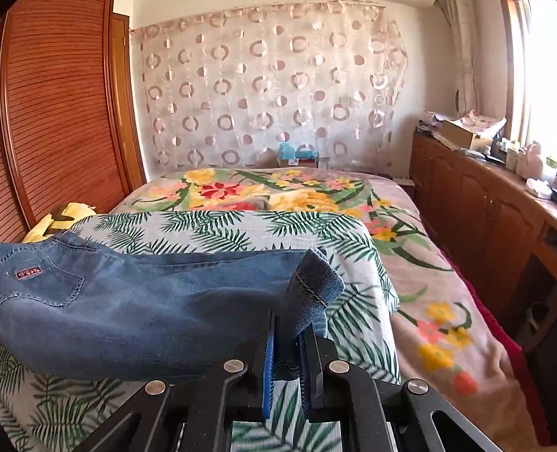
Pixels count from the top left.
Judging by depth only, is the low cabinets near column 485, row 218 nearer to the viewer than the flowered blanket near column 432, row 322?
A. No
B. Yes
A.
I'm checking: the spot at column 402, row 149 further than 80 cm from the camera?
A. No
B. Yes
B.
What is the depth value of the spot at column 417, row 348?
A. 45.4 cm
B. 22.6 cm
A.
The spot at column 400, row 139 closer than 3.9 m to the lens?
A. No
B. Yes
B.
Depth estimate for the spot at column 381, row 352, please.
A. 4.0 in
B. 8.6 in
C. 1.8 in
B.
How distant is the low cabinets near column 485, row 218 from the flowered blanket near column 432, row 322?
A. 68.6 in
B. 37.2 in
B.
